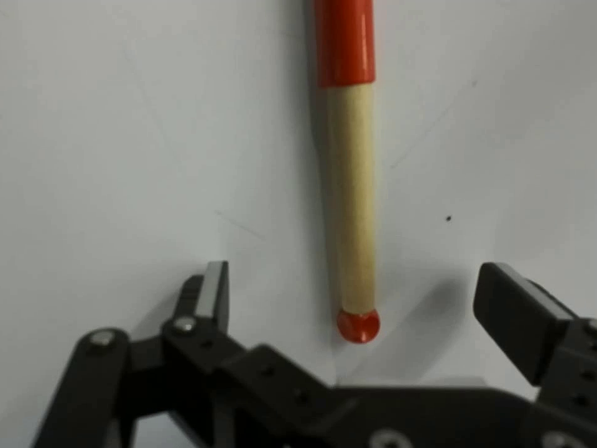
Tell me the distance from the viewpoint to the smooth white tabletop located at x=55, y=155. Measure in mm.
144 mm

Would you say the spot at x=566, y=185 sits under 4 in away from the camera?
no

